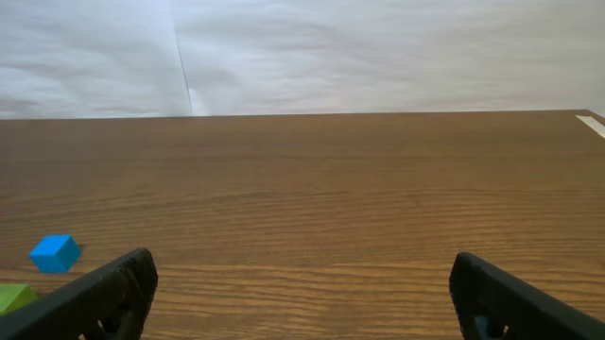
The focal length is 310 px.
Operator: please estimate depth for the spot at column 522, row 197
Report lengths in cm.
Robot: Its depth is about 38.5 centimetres.
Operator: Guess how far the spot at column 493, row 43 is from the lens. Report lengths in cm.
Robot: Close to 54.4 centimetres.
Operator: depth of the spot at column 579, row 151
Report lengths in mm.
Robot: Maybe 476 millimetres.
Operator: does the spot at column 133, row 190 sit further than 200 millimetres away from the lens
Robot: Yes.
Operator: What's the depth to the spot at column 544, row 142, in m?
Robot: The spot at column 544, row 142 sits about 0.501 metres away.
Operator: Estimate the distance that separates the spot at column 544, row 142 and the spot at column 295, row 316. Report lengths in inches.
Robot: Roughly 19.7 inches in a straight line.
